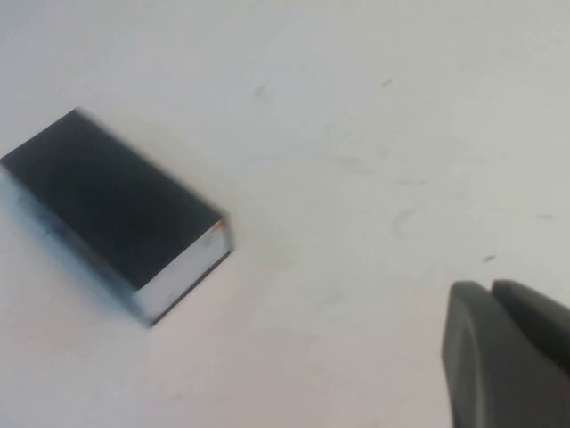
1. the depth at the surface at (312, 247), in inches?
~14.8 in
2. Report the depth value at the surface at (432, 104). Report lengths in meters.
~0.456 m
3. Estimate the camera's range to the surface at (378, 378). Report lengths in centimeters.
~31.5 cm
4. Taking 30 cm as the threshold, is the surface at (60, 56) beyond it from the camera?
Yes
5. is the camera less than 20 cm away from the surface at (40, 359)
No
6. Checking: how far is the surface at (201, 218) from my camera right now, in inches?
~13.7 in
